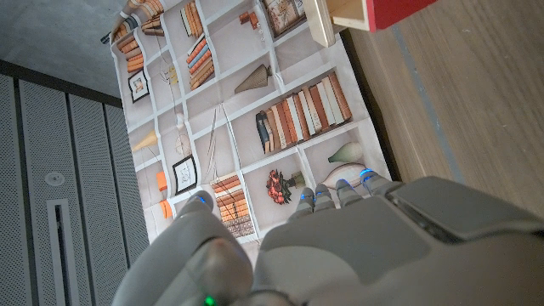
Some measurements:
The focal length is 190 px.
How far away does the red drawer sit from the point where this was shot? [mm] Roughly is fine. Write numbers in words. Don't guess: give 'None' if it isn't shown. one hundred fifteen millimetres
